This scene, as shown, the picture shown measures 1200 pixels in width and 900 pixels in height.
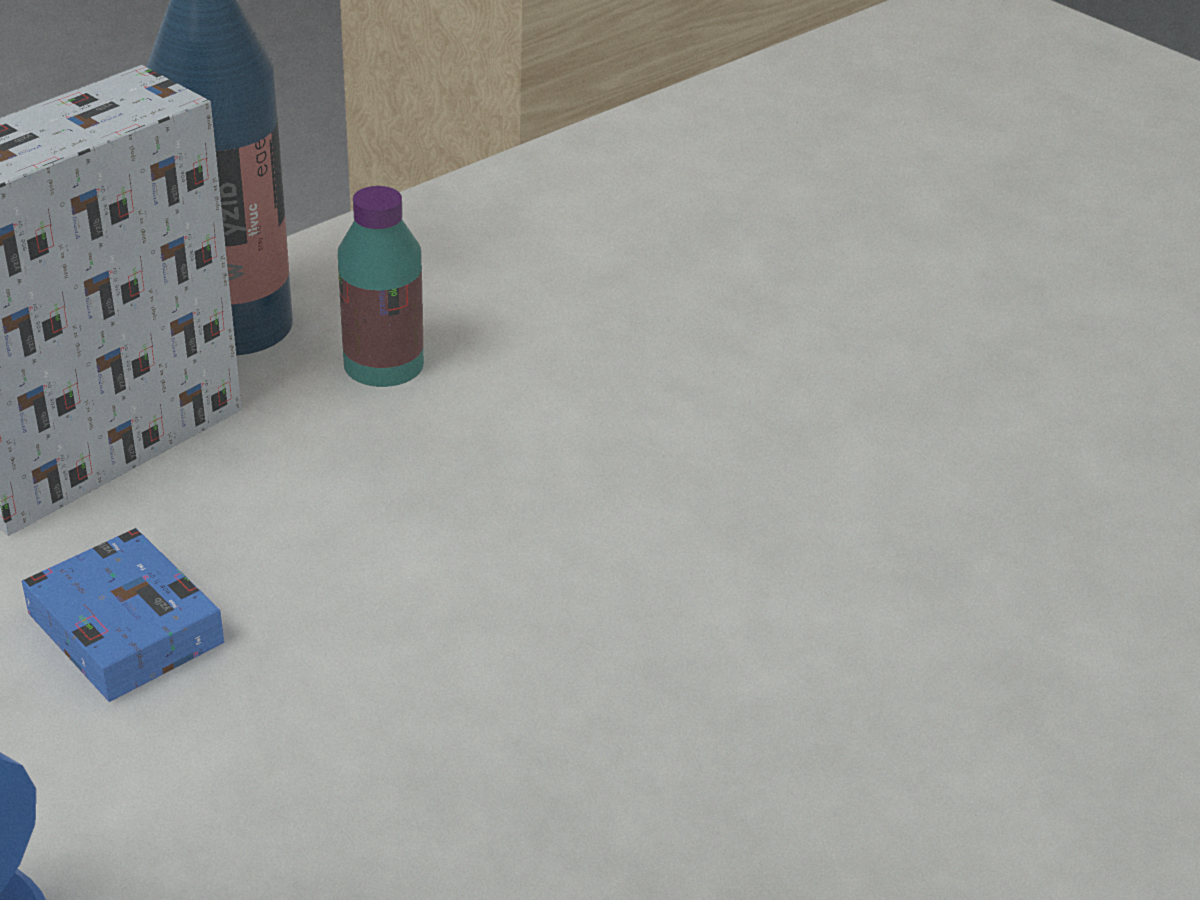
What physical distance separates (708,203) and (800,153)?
0.11 m

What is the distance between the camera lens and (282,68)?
9.565ft

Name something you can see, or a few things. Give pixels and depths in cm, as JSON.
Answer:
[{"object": "bottle", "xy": [380, 292], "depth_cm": 110.4}]

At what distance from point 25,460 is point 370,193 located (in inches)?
10.27

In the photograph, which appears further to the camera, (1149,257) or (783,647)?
(1149,257)

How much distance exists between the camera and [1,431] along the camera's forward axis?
98.1 centimetres

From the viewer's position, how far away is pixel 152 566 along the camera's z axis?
96.7 centimetres

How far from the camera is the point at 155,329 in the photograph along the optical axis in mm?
1035

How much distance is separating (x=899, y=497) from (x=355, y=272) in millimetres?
359

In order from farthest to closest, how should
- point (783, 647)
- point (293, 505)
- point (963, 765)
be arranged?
point (293, 505) → point (783, 647) → point (963, 765)

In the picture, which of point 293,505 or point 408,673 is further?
point 293,505

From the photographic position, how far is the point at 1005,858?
867 mm

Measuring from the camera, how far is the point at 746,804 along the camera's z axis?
88.7 centimetres

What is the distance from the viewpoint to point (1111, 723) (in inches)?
37.04

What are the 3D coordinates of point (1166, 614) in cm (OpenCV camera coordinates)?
(31.9, 9.3, 101.0)

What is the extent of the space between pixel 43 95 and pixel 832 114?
5.675 ft

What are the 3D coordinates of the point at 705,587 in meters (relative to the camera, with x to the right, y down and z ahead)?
(0.060, 0.078, 1.011)

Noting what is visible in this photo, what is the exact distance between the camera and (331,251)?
127.3cm
